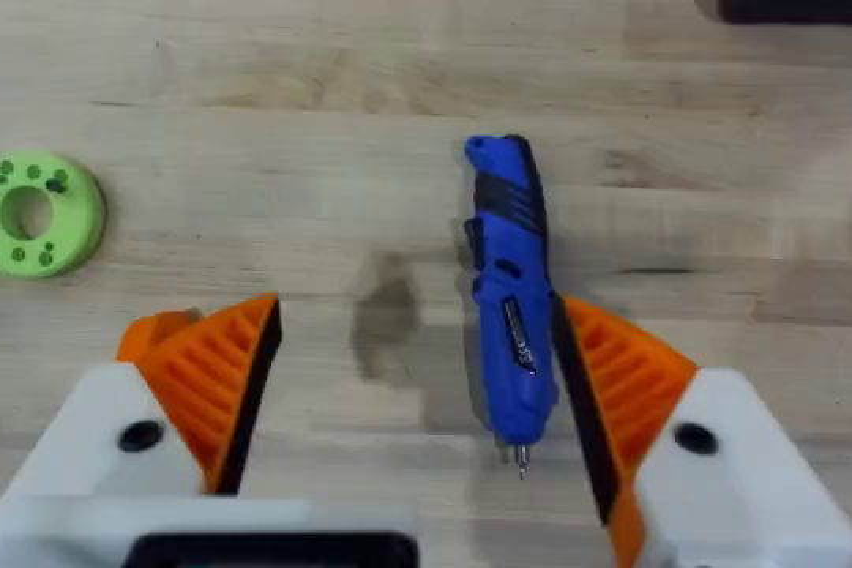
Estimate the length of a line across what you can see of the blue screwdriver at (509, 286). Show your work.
Physical span ≈ 23.5 cm
Edge pixels: (499, 137), (522, 477)
Span in pixels = √((522 - 499)² + (477 - 137)²) = 341 px
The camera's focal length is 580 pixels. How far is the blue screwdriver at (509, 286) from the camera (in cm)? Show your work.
Depth = focal length · physical span / span in pixels = 580 · 23.5 / 341 = 40.0 cm
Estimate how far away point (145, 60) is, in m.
0.421
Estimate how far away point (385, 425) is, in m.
0.415
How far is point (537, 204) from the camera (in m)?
0.384
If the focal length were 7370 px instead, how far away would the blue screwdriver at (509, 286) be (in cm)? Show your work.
Depth = focal length · physical span / span in pixels = 7370 · 23.5 / 341 = 507.9 cm
